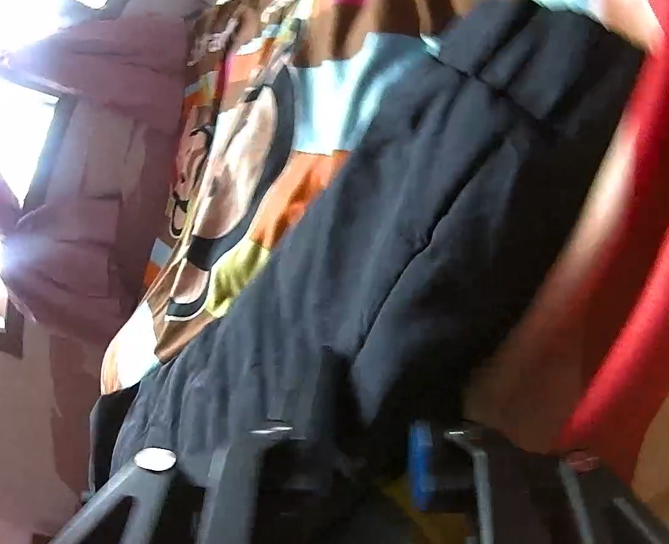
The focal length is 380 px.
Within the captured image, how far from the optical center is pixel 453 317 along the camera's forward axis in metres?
0.09

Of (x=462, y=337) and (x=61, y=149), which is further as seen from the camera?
(x=61, y=149)

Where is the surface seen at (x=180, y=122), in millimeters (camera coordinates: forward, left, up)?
(995, 459, 429)

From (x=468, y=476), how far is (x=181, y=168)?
0.88m

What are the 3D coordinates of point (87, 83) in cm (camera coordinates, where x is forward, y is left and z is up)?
(87.3, 76.2, 55.2)

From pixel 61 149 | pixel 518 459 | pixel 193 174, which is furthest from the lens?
pixel 61 149

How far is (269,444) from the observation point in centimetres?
7.3

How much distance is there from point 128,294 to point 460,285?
1.09 m

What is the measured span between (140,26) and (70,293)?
82.0 cm

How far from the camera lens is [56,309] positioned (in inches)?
35.53

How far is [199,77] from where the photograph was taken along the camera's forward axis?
86.5cm

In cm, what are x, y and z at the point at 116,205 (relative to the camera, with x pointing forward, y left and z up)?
(97.9, 64.3, 18.7)

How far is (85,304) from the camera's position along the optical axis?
36.50 inches

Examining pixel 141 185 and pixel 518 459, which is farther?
pixel 141 185

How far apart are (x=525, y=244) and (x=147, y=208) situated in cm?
112.5

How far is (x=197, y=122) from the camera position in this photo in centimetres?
80.0

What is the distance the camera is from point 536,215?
80mm

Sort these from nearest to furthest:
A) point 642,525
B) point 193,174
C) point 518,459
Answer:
1. point 642,525
2. point 518,459
3. point 193,174

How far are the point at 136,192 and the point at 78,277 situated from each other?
0.993 feet

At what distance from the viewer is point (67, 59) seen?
0.82m

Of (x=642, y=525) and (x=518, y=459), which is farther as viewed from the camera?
(x=518, y=459)

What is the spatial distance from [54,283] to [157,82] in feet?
2.15

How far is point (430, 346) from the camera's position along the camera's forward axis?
90mm
